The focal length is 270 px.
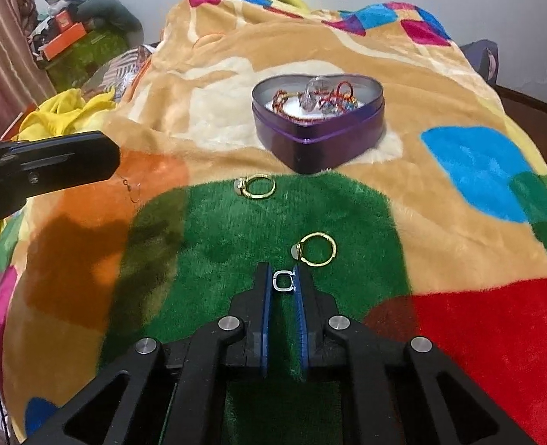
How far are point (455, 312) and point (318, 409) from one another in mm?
71

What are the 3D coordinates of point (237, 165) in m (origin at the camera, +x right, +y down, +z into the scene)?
(-0.024, -0.038, 0.176)

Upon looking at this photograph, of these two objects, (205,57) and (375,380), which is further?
(205,57)

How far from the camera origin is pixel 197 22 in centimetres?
47.1

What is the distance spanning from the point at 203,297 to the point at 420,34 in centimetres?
68.7

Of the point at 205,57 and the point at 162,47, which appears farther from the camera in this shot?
the point at 162,47

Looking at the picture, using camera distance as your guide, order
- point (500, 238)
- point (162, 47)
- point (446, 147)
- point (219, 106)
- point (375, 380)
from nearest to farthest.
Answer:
point (375, 380), point (500, 238), point (446, 147), point (219, 106), point (162, 47)

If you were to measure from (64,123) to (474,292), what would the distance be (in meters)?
0.701

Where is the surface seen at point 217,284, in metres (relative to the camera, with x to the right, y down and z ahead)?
(-0.027, 0.030, 0.126)

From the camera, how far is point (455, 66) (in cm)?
38.8

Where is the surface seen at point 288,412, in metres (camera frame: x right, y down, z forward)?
(0.006, 0.076, 0.086)

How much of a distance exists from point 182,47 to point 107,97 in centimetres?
24.4

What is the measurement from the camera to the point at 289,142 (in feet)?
0.496

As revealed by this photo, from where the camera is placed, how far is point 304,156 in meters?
0.152

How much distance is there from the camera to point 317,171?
0.518 feet

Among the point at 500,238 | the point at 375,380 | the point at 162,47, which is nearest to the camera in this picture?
the point at 375,380

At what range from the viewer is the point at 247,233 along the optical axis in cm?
14.2

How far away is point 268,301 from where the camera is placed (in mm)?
93

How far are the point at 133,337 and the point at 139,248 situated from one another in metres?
0.051

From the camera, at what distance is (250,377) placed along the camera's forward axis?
0.225ft

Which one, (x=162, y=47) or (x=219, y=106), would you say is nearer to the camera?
(x=219, y=106)

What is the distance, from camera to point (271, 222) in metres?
0.144

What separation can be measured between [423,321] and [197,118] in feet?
0.759
